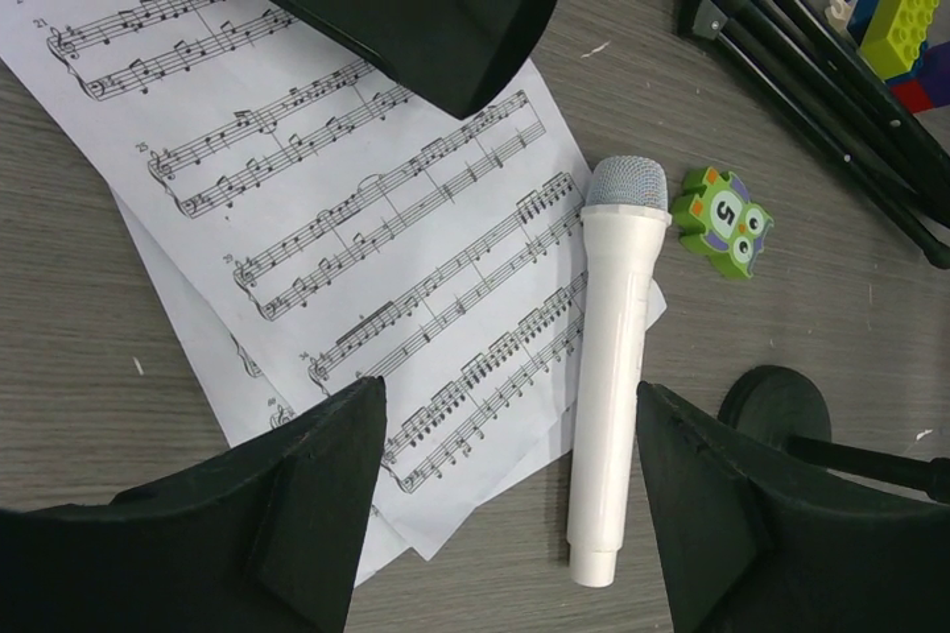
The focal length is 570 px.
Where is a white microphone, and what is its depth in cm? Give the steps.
Position in the image: (624, 218)
Opposite edges: (572, 577), (635, 157)
Apparent span = sqrt((635 - 572)^2 + (577 - 157)^2) = 425 px
Actual span ≈ 22.7 cm
Distance = focal length * actual span / apparent span = 570 * 22.7 / 425 = 30.4 cm
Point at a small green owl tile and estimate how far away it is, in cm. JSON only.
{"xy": [726, 223], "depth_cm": 36.2}
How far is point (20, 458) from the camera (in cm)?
21.1
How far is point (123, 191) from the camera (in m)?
0.218
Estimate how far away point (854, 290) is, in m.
0.456
